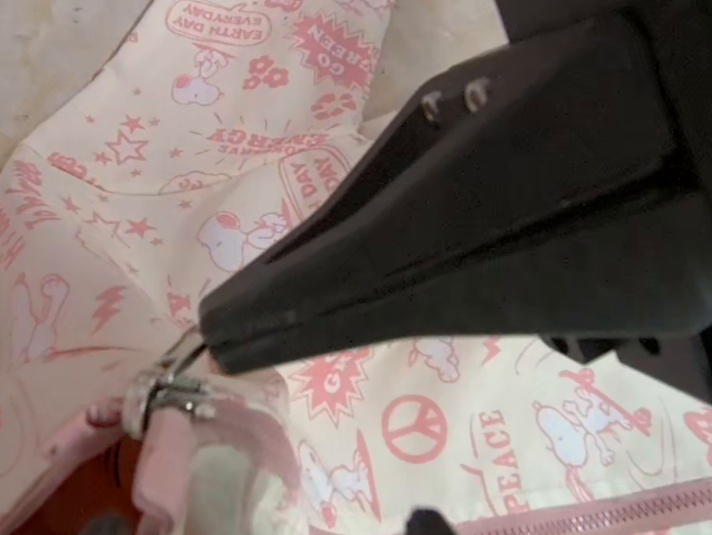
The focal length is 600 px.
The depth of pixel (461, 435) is 0.306 meters.
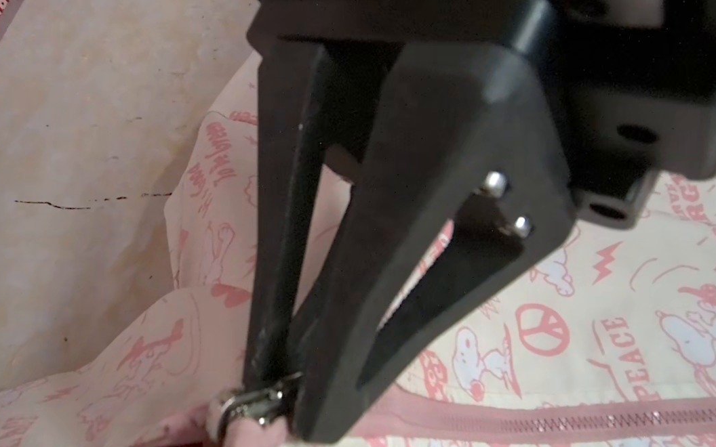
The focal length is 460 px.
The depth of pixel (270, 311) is 0.106 meters.
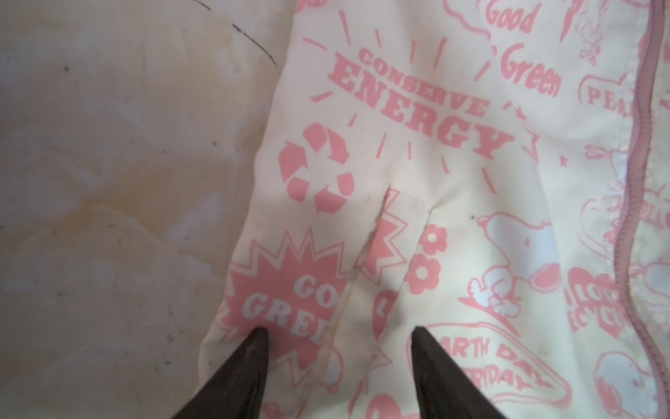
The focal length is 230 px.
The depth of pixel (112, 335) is 0.086 meters.
